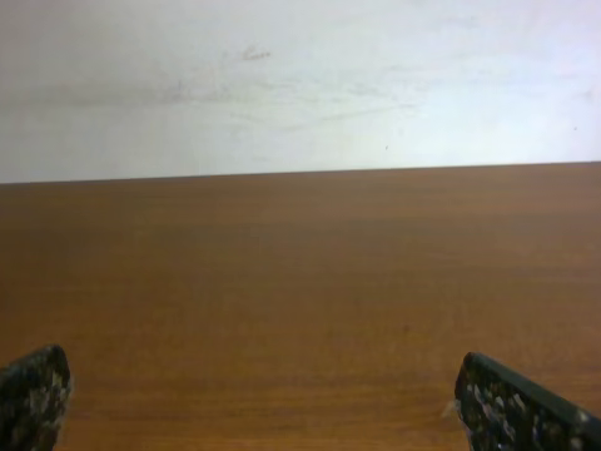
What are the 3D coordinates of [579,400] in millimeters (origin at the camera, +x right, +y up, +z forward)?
(185, -116, 282)

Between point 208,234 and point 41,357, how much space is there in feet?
1.310

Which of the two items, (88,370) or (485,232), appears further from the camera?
(485,232)

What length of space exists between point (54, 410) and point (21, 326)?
0.332 m

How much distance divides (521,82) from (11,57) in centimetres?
69.6

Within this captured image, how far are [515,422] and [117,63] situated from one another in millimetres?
604

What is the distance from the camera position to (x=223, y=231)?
47.9cm

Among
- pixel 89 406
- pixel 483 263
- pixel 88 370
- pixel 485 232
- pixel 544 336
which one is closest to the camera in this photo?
pixel 89 406

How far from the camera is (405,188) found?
566mm

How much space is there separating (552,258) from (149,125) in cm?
53.1

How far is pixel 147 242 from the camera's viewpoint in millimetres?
461

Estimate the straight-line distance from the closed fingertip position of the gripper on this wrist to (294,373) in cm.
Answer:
22.1

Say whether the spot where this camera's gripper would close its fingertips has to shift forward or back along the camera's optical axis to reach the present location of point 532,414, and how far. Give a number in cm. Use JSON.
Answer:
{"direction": "back", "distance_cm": 2.1}

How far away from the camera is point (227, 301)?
0.372 m

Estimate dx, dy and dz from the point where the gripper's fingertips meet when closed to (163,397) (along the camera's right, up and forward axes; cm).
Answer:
(-9.1, -9.0, 18.9)

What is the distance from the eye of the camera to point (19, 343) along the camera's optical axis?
0.328 meters

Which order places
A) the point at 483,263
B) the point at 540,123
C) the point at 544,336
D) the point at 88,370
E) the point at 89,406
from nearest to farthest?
the point at 89,406, the point at 88,370, the point at 544,336, the point at 483,263, the point at 540,123

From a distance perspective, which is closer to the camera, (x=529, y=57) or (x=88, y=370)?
(x=88, y=370)

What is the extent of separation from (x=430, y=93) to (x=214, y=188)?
0.326 metres

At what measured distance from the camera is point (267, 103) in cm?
57.1

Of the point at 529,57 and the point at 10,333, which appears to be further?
the point at 529,57

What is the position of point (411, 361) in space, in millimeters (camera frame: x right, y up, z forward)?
(82, -102, 311)

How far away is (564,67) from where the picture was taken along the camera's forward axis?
55.4cm

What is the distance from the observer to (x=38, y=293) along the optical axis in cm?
38.6

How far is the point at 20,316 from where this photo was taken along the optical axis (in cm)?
35.7

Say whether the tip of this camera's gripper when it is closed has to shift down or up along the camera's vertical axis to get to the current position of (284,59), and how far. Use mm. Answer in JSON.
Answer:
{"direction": "up", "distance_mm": 255}

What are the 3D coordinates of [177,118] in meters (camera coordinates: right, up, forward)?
(-0.180, 0.156, 0.579)
